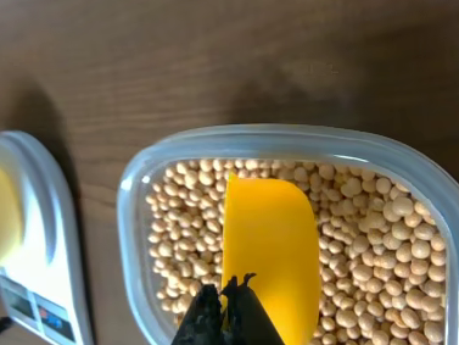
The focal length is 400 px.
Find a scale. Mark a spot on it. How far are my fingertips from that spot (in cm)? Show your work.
Where the fingertips would meet: pixel (212, 327), depth ≈ 9.5 cm
Scale: pixel (39, 277), depth ≈ 38.3 cm
Ahead = object depth - fingertip depth = 38.3 - 9.5 = 28.8 cm
Right of the fingertips ≈ -16.9 cm
Down from the fingertips ≈ 5.8 cm
Straight-line distance = √(ahead² + right² + down²) = √(28.8² + (-16.9)² + 5.8²) = 33.9 cm
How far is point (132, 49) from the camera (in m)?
0.284
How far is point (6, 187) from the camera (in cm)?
34.4
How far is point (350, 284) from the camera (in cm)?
16.8
